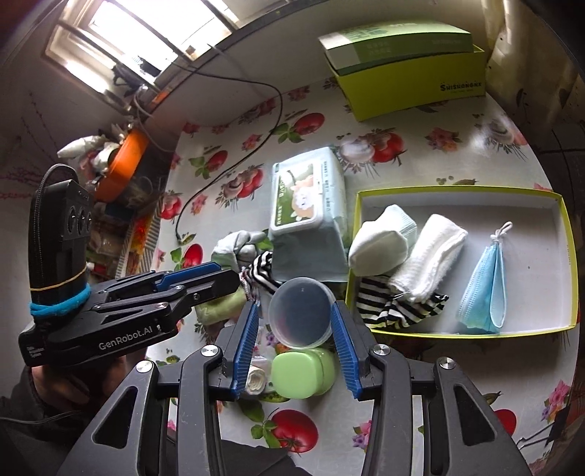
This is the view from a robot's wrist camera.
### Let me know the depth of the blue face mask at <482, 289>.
6.0 in

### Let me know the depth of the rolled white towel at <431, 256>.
7.3 in

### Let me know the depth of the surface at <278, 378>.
7.6 in

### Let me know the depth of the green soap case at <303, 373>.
7.3 in

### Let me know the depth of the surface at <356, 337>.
3.4 in

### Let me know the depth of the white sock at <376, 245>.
7.6 in

